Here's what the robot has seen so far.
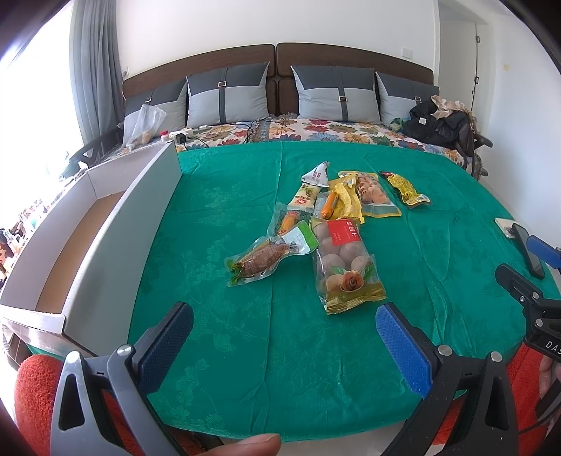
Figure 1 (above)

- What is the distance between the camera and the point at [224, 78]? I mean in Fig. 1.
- 1051 mm
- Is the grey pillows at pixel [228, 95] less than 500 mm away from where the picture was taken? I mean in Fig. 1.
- nope
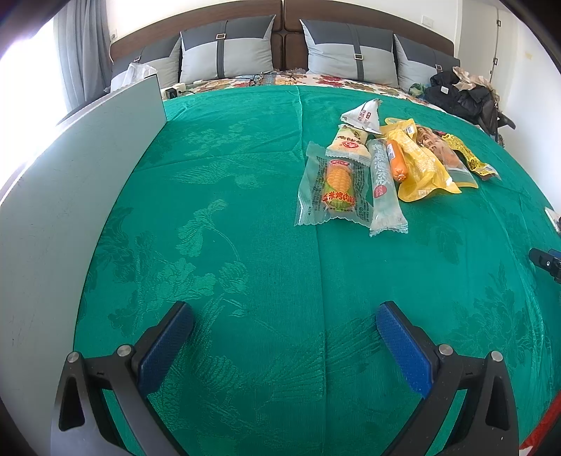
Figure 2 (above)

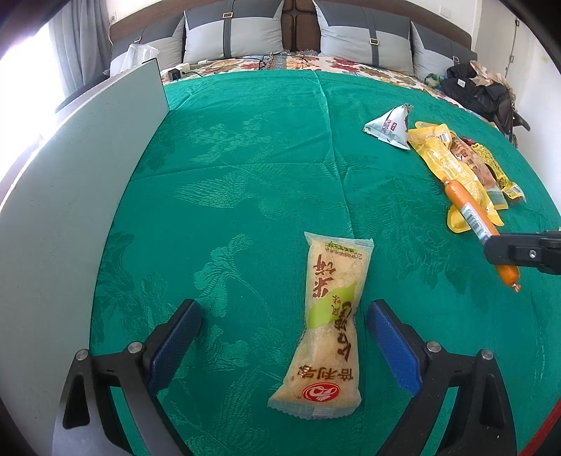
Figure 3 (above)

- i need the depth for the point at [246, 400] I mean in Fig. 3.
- 87 mm
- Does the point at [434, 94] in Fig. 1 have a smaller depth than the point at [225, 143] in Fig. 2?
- nope
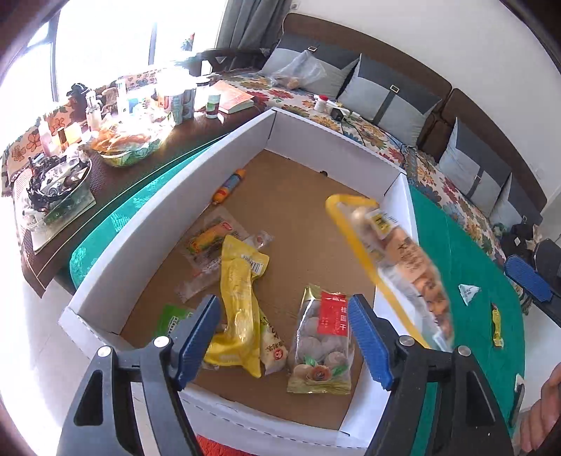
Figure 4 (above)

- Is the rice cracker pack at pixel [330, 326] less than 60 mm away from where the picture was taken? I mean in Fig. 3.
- nope
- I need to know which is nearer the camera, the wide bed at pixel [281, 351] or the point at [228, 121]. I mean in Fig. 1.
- the wide bed at pixel [281, 351]
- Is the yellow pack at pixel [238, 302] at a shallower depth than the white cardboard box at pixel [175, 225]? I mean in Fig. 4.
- yep
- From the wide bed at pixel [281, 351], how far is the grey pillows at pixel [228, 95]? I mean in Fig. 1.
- 1398 mm
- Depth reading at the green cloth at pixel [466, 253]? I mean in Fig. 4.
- 485 mm
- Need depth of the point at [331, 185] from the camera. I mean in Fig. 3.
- 163 mm
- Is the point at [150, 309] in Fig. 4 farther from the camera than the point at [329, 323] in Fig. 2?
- yep
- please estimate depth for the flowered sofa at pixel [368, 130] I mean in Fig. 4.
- 978 mm
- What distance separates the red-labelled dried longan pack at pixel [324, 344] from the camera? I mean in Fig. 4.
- 199 mm
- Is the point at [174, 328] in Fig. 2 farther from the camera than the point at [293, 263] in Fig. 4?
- nope
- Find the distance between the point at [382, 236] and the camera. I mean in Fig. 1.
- 314 mm
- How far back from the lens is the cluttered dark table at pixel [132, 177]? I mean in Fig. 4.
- 371 mm
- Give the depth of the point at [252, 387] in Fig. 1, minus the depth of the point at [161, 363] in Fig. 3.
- 106 mm
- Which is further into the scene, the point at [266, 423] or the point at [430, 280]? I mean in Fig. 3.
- the point at [430, 280]
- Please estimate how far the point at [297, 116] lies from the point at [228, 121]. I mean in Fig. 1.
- 446 mm
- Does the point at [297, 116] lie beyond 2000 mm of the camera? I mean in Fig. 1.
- nope
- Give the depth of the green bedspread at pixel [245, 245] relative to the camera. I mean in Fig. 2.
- 139 mm
